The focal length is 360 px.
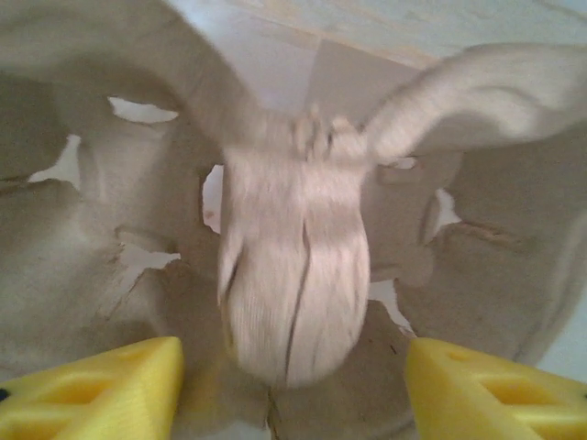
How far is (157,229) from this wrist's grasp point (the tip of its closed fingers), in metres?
0.064

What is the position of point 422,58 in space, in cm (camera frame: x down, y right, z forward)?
(-13.5, 11.1, 29.7)

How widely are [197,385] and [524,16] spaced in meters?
0.428

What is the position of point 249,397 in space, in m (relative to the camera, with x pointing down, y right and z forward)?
(0.043, -0.010, 0.088)

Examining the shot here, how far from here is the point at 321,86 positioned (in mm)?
265

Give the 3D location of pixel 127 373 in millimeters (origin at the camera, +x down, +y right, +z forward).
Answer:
(30, -32, 71)

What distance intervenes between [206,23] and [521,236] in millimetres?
245

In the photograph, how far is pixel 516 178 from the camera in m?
0.109

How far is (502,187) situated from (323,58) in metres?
0.201

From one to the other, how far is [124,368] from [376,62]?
11.08 inches

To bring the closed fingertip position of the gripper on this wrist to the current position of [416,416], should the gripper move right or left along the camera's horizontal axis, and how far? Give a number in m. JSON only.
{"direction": "right", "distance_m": 0.030}

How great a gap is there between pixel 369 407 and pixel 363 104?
22.3 centimetres

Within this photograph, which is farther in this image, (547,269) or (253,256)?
(547,269)

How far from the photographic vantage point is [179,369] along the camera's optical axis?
0.093 m

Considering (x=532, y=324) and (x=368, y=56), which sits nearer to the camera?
(x=532, y=324)

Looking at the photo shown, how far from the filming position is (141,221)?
0.123m

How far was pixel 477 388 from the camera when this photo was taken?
65 mm

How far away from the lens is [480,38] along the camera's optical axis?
322 millimetres

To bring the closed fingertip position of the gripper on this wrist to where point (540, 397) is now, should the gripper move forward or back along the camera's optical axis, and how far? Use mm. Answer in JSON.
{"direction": "back", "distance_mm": 28}

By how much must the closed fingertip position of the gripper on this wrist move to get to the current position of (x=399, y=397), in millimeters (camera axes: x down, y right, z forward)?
(13, 29, 4)

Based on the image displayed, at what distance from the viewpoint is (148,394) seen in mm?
74

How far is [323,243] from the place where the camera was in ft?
0.253

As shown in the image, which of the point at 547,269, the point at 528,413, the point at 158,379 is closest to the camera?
the point at 528,413

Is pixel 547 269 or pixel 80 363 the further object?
pixel 547 269

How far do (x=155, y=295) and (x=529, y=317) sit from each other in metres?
0.115

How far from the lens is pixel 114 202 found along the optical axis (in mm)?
122

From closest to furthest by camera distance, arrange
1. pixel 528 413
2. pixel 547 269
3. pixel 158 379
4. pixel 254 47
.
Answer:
1. pixel 528 413
2. pixel 158 379
3. pixel 547 269
4. pixel 254 47
